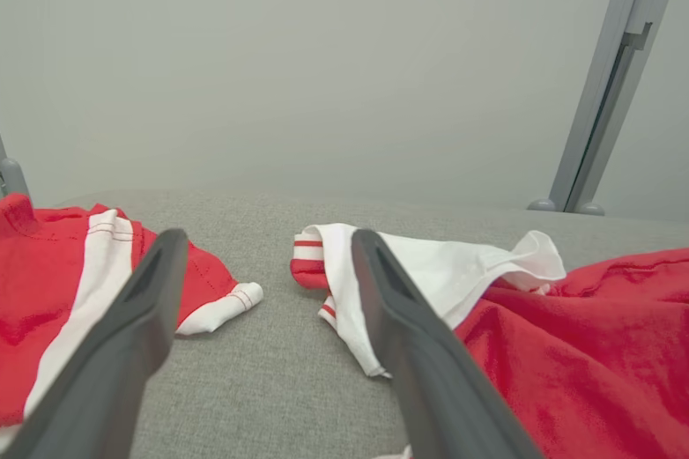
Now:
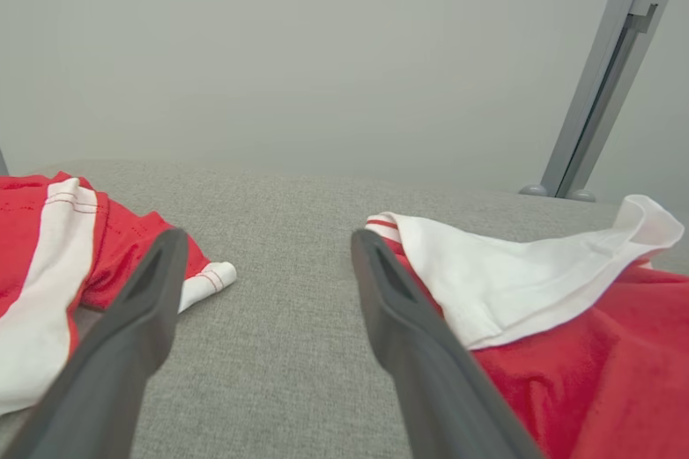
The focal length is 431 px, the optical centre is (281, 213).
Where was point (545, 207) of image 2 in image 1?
[551, 222]
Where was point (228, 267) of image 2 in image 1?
[255, 287]
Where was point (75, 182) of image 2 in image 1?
[113, 213]
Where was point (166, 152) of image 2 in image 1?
[183, 179]
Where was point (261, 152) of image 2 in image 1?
[274, 176]
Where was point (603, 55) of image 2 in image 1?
[601, 73]
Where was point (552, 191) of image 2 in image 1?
[561, 205]
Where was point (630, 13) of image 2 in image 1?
[626, 31]
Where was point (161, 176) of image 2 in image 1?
[185, 203]
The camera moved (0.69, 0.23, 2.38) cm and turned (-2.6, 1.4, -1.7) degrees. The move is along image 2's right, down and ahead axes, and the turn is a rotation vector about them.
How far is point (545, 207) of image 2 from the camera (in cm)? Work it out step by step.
Same point in image 1: (551, 222)
Lens distortion: small
Corrected for the turn = (551, 222) rotated by (2.6, -1.4, 1.7) degrees = (536, 210)
Shift in x = 536 − 545 = -9 px, too small to triangulate
Depth ≈ 36.1 cm
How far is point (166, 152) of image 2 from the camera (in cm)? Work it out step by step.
Same point in image 1: (183, 179)
Lens distortion: small
Corrected for the turn = (183, 179) rotated by (2.6, -1.4, 1.7) degrees = (173, 156)
Shift in x = 173 − 166 = 7 px, too small to triangulate
Depth ≈ 74.7 cm
